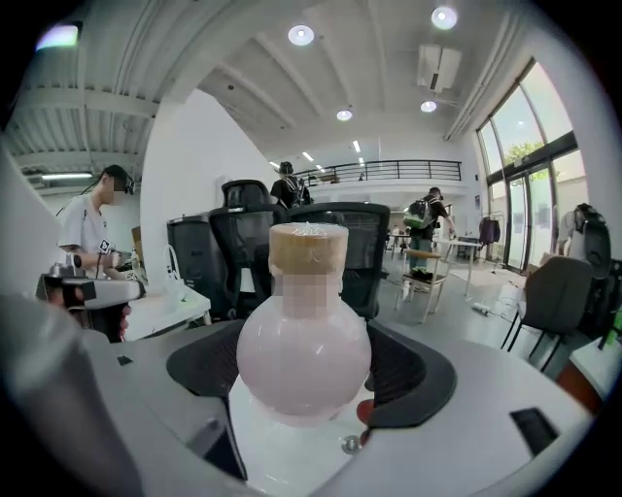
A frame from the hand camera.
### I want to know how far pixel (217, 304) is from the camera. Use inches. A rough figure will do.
46

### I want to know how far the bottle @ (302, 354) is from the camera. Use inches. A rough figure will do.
2

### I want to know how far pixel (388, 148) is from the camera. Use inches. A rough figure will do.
168

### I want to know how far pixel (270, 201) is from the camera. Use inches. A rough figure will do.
32

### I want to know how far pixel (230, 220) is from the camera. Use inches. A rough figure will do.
31

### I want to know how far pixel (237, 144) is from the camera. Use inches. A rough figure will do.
91

